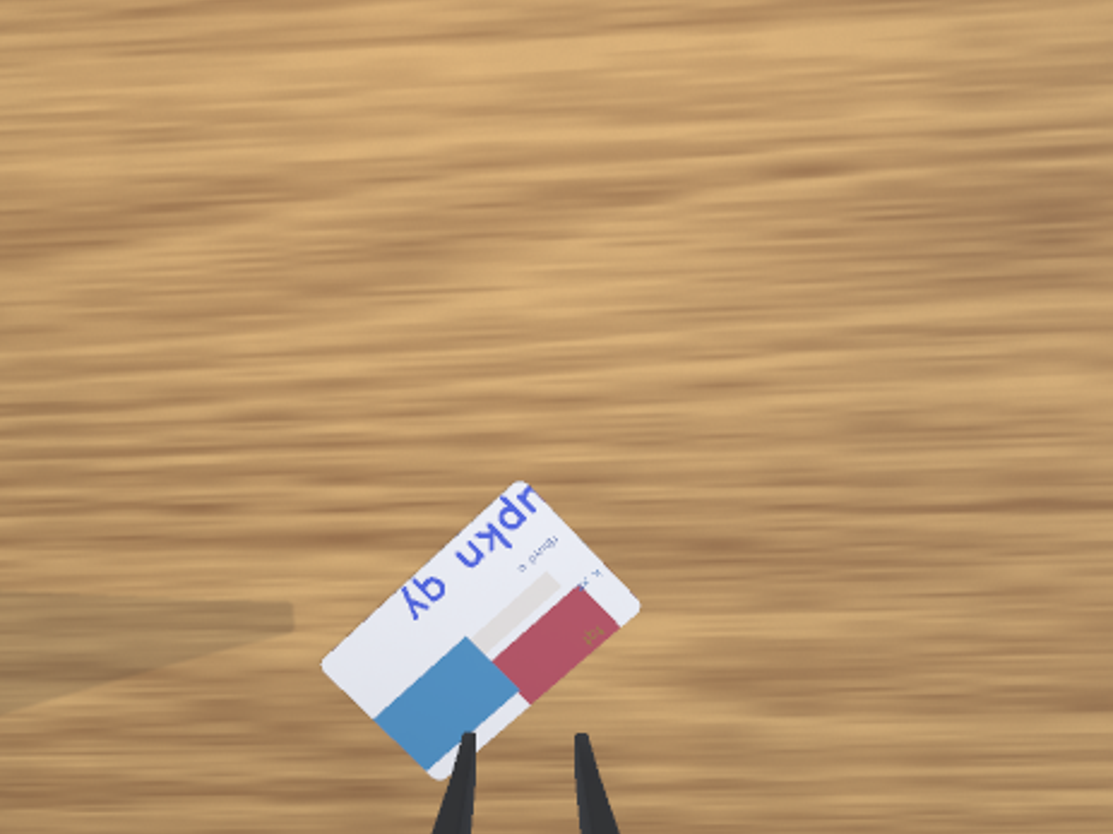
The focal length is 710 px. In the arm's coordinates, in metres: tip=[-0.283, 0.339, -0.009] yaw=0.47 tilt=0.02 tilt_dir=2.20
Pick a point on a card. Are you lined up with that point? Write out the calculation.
Card: at (481, 630)
Spot straight below the gripper: (525, 592)
Gap right in the picture ≈ -0.013 m
Gap up in the picture ≈ -0.012 m
Picture right, in the arm's axes = (cos(yaw), sin(yaw)) = (cos(0.47), sin(0.47)) = (0.892, 0.453)
Picture up, in the arm's axes = (-sin(yaw), cos(yaw)) = (-0.453, 0.892)
Move = gap right × picture right + gap up × picture up = -0.013 × (0.892, 0.453) + (-0.012) × (-0.453, 0.892) = (-0.006, -0.017) m
Goal = tip + move = (-0.283, 0.339) + (-0.006, -0.017) = (-0.289, 0.322) m
Length of the move = √((-0.006)² + (-0.017)²) = 0.018 m
Lined up (within 0.02 m)? 0.018 < 0.02, so yes
